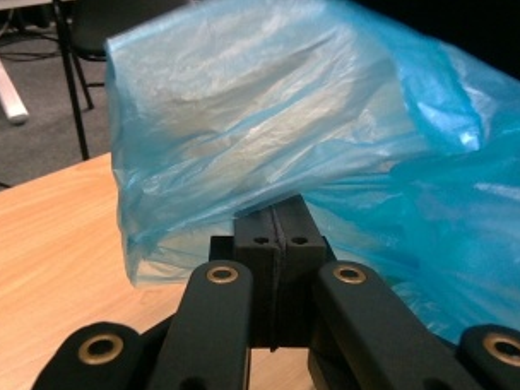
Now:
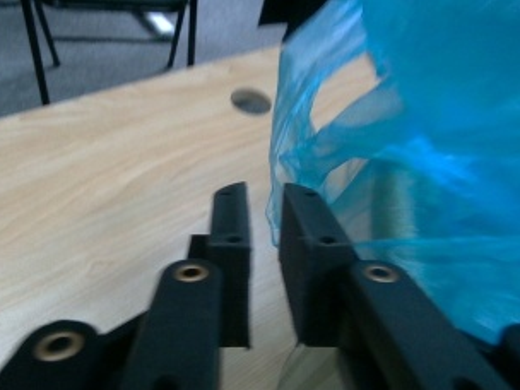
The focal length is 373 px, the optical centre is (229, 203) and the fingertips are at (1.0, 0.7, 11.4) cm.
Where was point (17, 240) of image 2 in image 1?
[81, 274]
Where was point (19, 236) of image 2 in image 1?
[82, 271]
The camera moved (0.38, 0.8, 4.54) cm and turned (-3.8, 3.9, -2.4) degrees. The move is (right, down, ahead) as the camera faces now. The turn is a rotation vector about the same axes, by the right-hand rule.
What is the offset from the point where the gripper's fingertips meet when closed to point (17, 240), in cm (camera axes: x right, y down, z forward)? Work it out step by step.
Same point in image 1: (81, 274)
Lens distortion: small
With the camera's turn undone = (81, 274) rotated by (3.8, -3.9, 2.4) degrees = (50, 243)
Parallax in x = 50 - 17 = 33 px
Pixels from centre = 50 - 229 = -179 px
Depth = (focal length × move right - pixels from centre × move ahead) / parallax = (373 × 0.38 - (-179) × 4.54) / 33 = (141.74 - (-812.66)) / 33 = 954.4 / 33 = 28.9 cm
Right of the camera = (x - centre x) × depth / focal length = (17 - 229) × 28.9 / 373 = -16.4 cm
Down from the camera = (y - centre y) × depth / focal length = (240 - 203) × 28.9 / 373 = 2.9 cm
From the fingertips = (right, down, depth) - fingertips = (-16.4, 2.9, 28.9) - (1.0, 0.7, 11.4) = (-17.4, 2.2, 17.5) cm
Between the fingers? no
